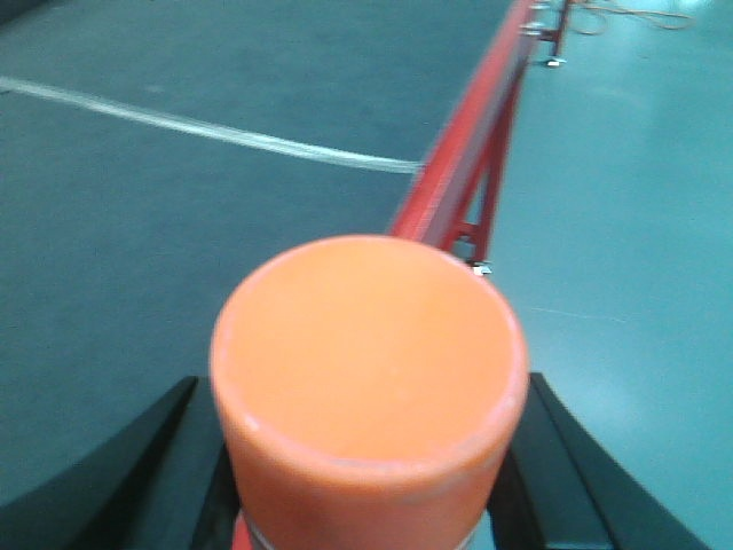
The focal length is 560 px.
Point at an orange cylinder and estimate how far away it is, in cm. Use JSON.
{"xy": [370, 345], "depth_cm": 9.5}
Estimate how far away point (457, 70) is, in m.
0.87
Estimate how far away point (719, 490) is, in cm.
116.5
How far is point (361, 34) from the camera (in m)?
0.97
